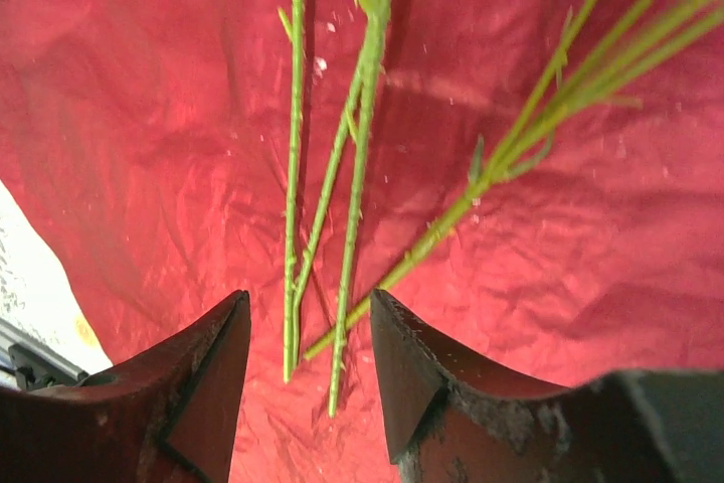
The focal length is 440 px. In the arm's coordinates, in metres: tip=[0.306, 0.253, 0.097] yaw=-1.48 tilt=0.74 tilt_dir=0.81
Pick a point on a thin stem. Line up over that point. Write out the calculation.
Thin stem: at (297, 27)
Spot straight below the gripper: (398, 233)
Gap right in the picture ≈ -0.050 m
Gap up in the picture ≈ 0.095 m
Picture right, in the arm's axes = (cos(yaw), sin(yaw)) = (cos(-1.48), sin(-1.48)) = (0.091, -0.996)
Picture up, in the arm's axes = (-sin(yaw), cos(yaw)) = (0.996, 0.091)
Move = gap right × picture right + gap up × picture up = -0.050 × (0.091, -0.996) + 0.095 × (0.996, 0.091) = (0.090, 0.058) m
Goal = tip + move = (0.306, 0.253) + (0.090, 0.058) = (0.396, 0.311) m
Length of the move = √(0.090² + 0.058²) = 0.107 m
Lined up before moving (within 0.02 m)? 0.107 ≥ 0.02, so no
